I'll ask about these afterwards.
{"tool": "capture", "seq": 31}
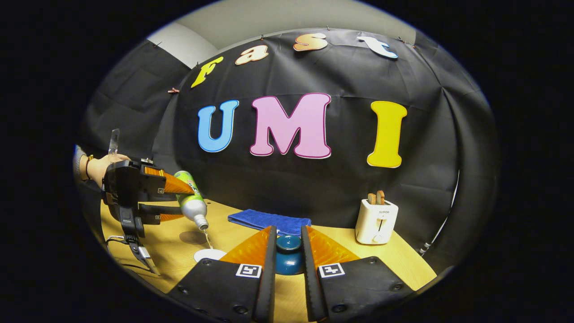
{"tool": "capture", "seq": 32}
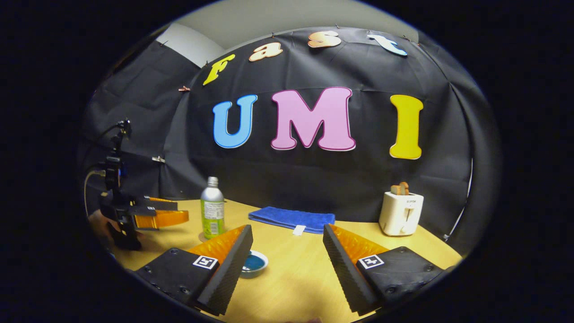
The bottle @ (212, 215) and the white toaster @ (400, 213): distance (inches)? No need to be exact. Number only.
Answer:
22
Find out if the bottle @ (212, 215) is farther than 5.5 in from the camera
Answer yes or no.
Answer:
Yes
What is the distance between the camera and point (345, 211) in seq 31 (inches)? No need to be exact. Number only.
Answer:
23
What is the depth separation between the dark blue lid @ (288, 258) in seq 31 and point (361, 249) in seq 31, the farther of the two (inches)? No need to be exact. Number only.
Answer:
10
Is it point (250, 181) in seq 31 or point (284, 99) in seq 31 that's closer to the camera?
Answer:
point (284, 99) in seq 31
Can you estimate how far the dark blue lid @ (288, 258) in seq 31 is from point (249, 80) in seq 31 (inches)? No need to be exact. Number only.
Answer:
36
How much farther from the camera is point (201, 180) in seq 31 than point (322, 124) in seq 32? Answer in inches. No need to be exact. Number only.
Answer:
11
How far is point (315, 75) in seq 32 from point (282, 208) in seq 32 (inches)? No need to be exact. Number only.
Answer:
31
